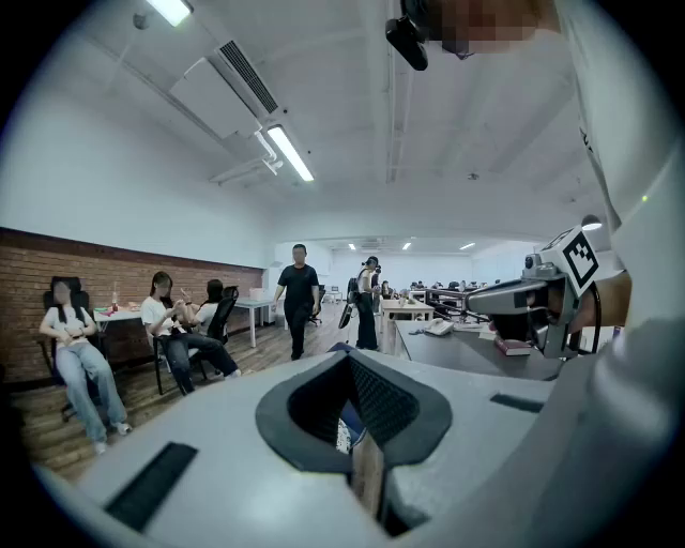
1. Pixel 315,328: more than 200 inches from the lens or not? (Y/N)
N
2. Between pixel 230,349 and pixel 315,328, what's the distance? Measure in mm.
2047 millimetres
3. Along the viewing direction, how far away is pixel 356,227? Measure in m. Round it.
3.58 metres
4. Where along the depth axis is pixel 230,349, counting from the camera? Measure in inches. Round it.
87 inches
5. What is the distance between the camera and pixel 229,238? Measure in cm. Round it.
265 centimetres
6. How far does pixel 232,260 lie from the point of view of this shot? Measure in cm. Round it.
277 centimetres
